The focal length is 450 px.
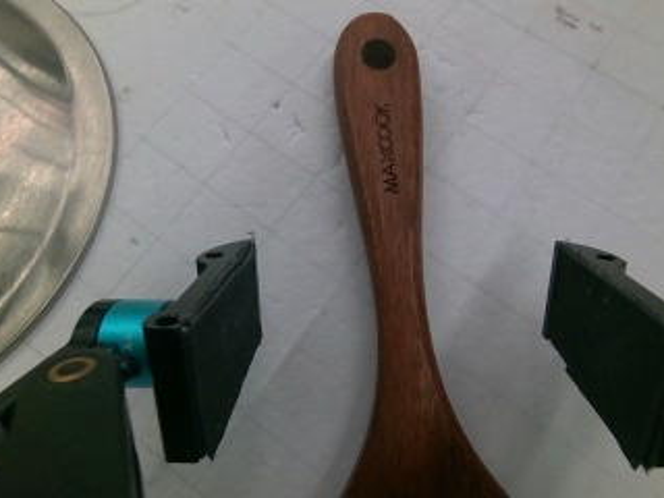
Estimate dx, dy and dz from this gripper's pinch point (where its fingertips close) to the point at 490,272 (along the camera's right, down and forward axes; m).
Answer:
(0.025, -0.001, 0.003)

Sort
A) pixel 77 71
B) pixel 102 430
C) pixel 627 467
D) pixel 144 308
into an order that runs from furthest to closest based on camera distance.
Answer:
pixel 77 71 > pixel 627 467 > pixel 144 308 > pixel 102 430

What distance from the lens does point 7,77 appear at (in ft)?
0.435

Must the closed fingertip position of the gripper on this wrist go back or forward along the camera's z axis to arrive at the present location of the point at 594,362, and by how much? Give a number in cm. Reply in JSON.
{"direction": "back", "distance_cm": 3.6}

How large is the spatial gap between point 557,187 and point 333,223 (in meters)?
0.063

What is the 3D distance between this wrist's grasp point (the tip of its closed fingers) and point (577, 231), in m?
0.052

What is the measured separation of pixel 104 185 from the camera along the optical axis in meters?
0.127

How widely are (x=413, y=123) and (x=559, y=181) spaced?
0.049 metres

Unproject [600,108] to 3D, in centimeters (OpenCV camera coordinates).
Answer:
(8.0, -4.1, 12.8)

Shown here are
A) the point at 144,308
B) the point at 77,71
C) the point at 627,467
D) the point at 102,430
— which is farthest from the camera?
the point at 77,71

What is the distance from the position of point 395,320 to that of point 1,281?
0.330 feet

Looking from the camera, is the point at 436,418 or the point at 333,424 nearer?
the point at 436,418

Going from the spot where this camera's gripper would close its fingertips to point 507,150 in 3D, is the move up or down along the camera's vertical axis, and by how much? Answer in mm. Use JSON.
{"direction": "up", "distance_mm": 36}

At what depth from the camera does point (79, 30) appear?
141mm

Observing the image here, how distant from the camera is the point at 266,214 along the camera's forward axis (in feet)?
0.405

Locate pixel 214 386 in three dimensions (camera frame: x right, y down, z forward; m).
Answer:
(-0.018, 0.021, 0.071)

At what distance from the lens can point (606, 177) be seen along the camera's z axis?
122mm

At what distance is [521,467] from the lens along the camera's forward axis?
103 mm

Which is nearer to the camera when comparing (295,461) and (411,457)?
(411,457)

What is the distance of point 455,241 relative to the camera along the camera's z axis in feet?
0.389

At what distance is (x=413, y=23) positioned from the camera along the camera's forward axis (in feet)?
0.455

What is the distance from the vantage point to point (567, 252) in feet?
0.276

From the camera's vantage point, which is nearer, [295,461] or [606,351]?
[606,351]

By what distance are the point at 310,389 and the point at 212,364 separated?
0.149 feet

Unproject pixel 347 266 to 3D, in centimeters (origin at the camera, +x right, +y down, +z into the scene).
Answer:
(0.4, 0.5, 11.8)
